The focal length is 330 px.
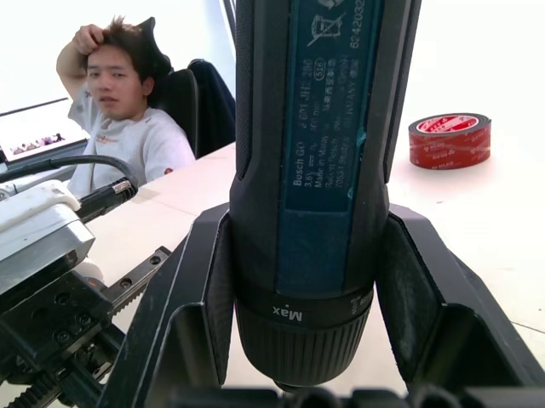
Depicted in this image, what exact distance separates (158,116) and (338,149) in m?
0.96

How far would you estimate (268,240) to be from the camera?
72mm

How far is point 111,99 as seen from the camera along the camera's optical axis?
91.1 centimetres

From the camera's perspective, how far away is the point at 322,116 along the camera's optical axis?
2.41 inches

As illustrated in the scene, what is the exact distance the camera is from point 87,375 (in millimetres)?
131

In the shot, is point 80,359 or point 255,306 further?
point 80,359

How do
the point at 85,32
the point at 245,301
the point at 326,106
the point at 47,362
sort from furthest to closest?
the point at 85,32, the point at 47,362, the point at 245,301, the point at 326,106

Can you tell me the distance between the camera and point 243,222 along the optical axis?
7.4 centimetres

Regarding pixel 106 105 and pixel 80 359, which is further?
pixel 106 105

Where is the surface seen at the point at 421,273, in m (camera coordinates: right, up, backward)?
(0.027, -0.013, -0.061)

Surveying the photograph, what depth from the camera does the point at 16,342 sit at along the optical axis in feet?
0.39

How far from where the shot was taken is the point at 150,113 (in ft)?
3.11

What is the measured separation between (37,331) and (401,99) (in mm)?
144

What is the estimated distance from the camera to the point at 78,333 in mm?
128

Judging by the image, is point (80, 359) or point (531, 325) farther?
point (531, 325)

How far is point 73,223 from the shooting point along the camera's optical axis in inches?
4.50

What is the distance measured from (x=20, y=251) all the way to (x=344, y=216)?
0.11 meters

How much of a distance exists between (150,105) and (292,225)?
103.2 centimetres

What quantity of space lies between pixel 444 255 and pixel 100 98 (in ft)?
3.37

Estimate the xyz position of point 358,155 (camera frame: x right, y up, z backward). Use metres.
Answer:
(0.016, 0.009, -0.064)

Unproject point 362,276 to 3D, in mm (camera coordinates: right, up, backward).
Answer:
(20, -17, -76)

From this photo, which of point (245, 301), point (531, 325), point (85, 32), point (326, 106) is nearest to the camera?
point (326, 106)
